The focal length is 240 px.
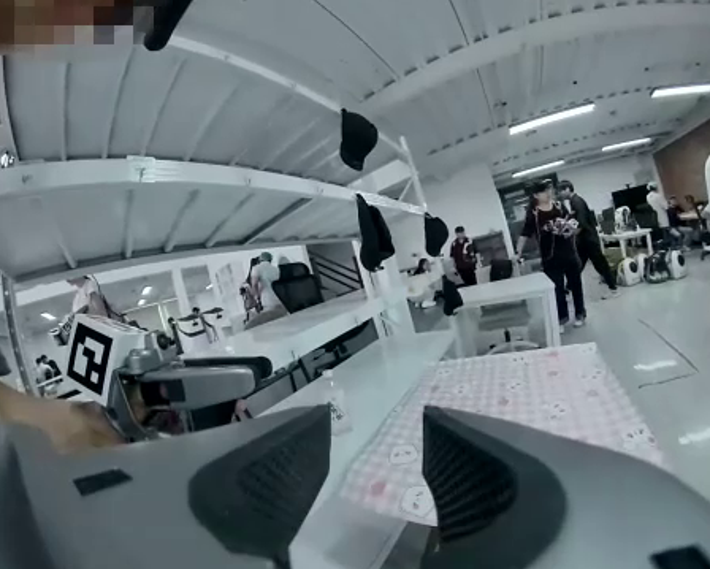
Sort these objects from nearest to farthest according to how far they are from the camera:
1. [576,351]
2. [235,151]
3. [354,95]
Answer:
[576,351]
[235,151]
[354,95]

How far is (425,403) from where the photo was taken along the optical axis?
2.413 ft

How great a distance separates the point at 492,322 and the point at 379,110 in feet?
7.80

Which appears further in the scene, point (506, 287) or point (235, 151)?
point (506, 287)

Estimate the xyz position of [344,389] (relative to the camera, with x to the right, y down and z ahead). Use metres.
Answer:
(-0.053, 0.493, 1.071)

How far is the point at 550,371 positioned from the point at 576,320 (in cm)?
234.2

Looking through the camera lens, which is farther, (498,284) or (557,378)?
(498,284)

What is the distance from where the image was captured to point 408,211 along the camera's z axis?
50.52 inches

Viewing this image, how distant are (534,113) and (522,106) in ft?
1.30

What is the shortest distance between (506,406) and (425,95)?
306.7cm

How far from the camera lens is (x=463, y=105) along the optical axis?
98.18 inches

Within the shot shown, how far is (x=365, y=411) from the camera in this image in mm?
815

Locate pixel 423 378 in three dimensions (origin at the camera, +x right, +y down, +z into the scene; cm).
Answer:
(27.9, 38.4, 91.1)

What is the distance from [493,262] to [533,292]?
3.056 feet

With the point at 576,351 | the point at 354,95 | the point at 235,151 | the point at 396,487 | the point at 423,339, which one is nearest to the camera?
the point at 396,487

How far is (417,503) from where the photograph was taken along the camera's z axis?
37.2 cm

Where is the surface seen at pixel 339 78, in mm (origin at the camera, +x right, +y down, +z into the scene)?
(-170, -1885, 1824)

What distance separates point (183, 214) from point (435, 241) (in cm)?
132.1

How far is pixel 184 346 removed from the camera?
4820 millimetres

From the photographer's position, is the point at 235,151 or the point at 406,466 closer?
the point at 406,466

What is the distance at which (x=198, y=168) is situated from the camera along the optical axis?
0.44m

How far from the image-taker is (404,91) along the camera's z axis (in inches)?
76.44

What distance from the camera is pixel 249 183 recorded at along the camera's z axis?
539mm
